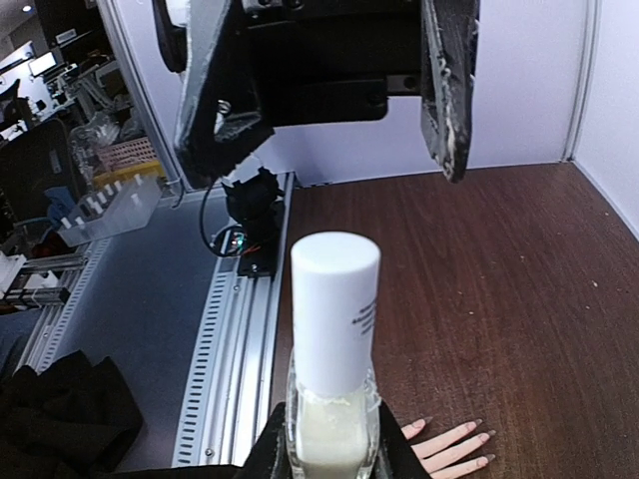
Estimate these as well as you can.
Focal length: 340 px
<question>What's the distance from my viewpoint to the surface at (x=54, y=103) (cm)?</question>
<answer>267.7 centimeters</answer>
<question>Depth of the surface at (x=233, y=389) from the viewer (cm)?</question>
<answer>42.0 centimeters</answer>
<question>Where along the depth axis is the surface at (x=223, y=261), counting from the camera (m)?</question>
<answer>0.605 meters</answer>
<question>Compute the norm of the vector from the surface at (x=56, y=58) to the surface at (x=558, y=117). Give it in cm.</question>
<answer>430.1 centimeters</answer>
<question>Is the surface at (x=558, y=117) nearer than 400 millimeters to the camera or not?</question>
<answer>No</answer>
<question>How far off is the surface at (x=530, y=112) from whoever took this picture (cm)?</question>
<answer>65.3 centimeters</answer>
